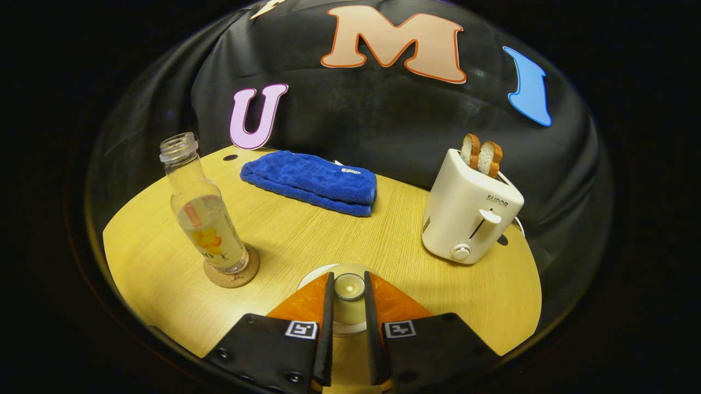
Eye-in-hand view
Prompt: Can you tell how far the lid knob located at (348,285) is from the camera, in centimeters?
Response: 12.7 cm.

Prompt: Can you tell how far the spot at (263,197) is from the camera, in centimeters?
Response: 35.8 cm.

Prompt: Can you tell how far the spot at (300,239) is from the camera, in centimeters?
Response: 27.8 cm.

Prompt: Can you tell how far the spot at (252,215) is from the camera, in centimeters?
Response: 30.6 cm.

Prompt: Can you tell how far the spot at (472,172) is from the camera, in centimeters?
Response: 20.3 cm.

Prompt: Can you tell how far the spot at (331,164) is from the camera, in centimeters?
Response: 47.4 cm.

